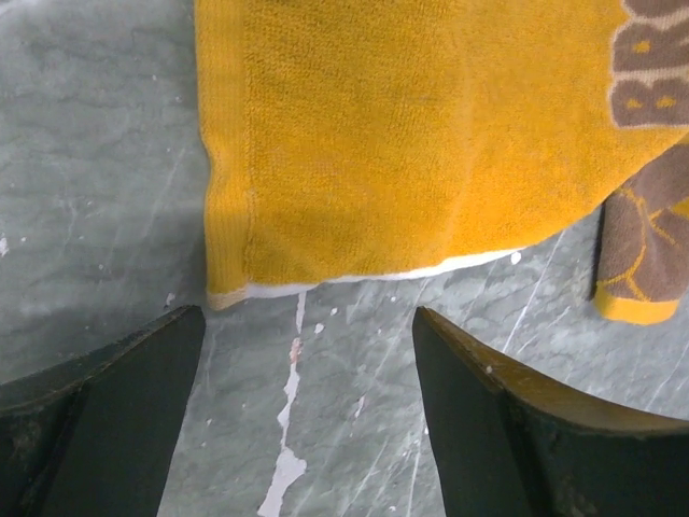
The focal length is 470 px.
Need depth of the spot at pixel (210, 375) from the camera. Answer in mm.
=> about 160 mm
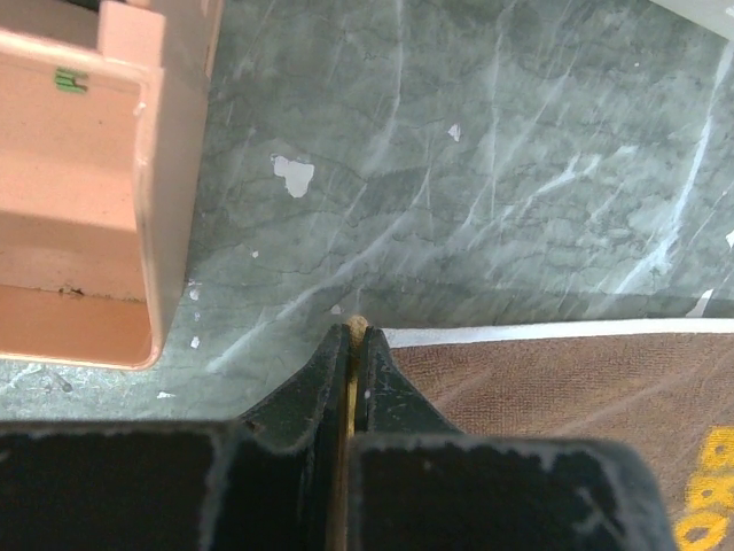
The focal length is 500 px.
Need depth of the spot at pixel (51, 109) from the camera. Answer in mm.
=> about 131 mm
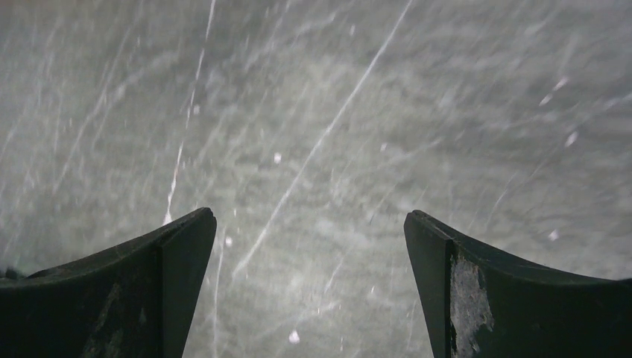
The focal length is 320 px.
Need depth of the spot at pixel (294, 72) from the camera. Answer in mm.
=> about 301 mm
